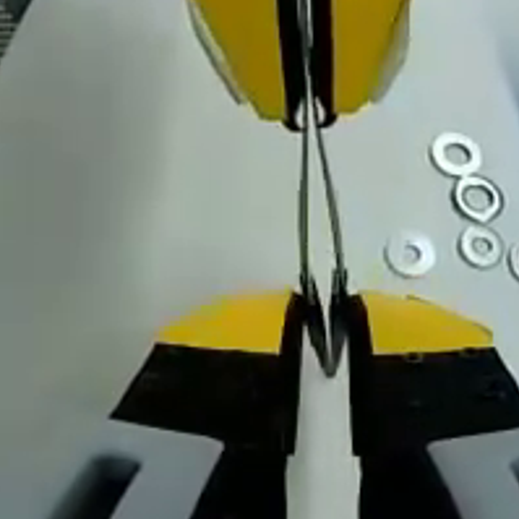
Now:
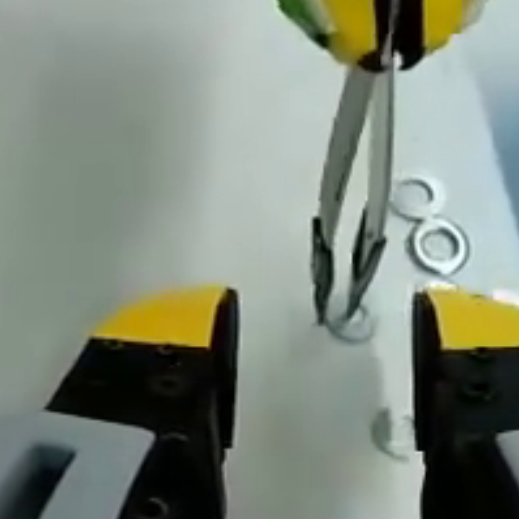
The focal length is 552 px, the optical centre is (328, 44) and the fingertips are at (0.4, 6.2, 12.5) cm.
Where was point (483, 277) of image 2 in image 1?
[516, 224]
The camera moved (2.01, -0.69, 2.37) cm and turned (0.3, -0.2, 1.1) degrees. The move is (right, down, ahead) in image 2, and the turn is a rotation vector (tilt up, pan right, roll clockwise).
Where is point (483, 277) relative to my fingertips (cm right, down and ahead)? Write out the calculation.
Same point in image 1: (516, 224)
Lens distortion: too large to triangulate
Estimated depth ≈ 15.1 cm
Right of the camera ≈ 4.7 cm
Down from the camera ≈ 7.0 cm
Offset = (right, down, depth) − fingertips = (4.7, 7.0, 15.1) − (0.4, 6.2, 12.5) = (4.3, 0.8, 2.6) cm
Would closing now pinch that exact spot? no
